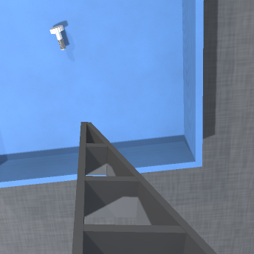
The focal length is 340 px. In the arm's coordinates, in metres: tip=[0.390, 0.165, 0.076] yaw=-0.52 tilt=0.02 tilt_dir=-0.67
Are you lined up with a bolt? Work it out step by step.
Bolt: pixel (58, 35)
Going straight down, the gripper lands at: (60, 39)
Error right in the picture ≈ -0.001 m
Error up in the picture ≈ 0.003 m
Picture right, in the arm's axes = (cos(yaw), sin(yaw)) = (cos(-0.52), sin(-0.52)) = (0.868, -0.497)
Picture up, in the arm's axes = (-sin(yaw), cos(yaw)) = (0.497, 0.868)
Move = error right × picture right + error up × picture up = -0.001 × (0.868, -0.497) + 0.003 × (0.497, 0.868) = (0.001, 0.003) m
New position = tip + move = (0.390, 0.165) + (0.001, 0.003) = (0.391, 0.168) m
Distance to move = √(0.001² + 0.003²) = 0.003 m
Lined up (within 0.02 m)? 0.003 < 0.02, so yes
